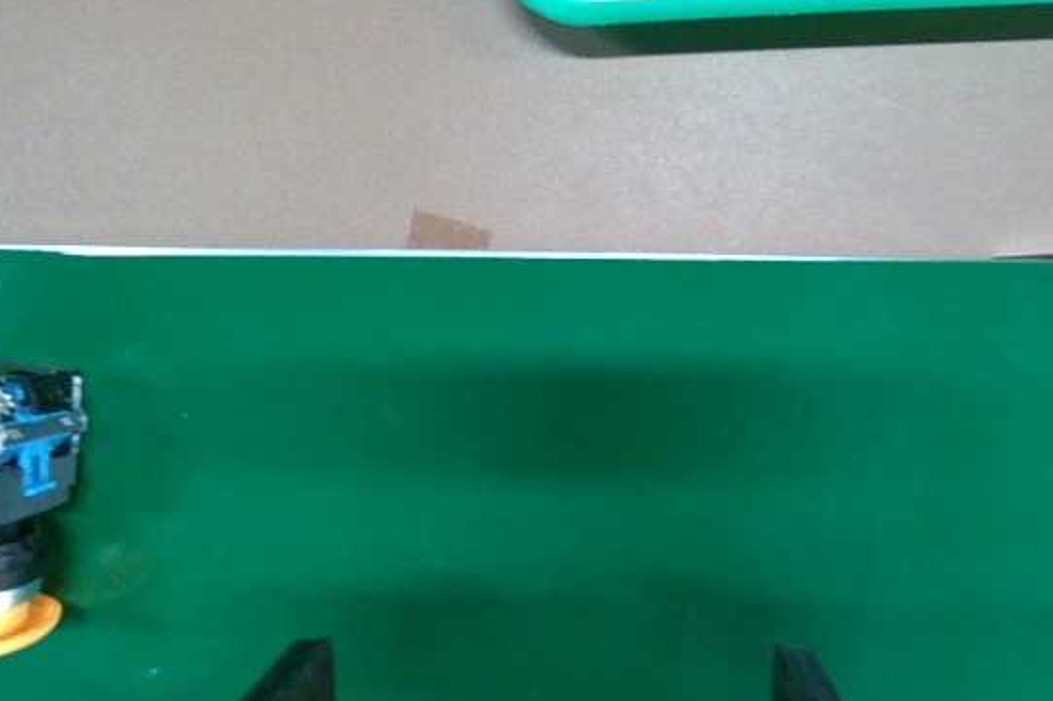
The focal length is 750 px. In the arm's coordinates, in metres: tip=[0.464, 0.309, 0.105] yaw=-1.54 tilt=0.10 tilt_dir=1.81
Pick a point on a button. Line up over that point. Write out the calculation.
Button: pixel (26, 504)
Going straight down, the gripper lands at: (584, 586)
Gap right in the image ≈ -0.150 m
Gap up in the image ≈ 0.026 m
Image right, in the arm's axes = (cos(yaw), sin(yaw)) = (cos(-1.54), sin(-1.54)) = (0.031, -1.000)
Image up, in the arm's axes = (-sin(yaw), cos(yaw)) = (1.000, 0.031)
Move = gap right * image right + gap up * image up = -0.150 * (0.031, -1.000) + 0.026 * (1.000, 0.031) = (0.021, 0.151) m
Goal = tip + move = (0.464, 0.309) + (0.021, 0.151) = (0.485, 0.460) m
Distance to move = sqrt(0.021^2 + 0.151^2) = 0.152 m
Lined up before the move (within 0.02 m)? 0.152 >= 0.02, so no
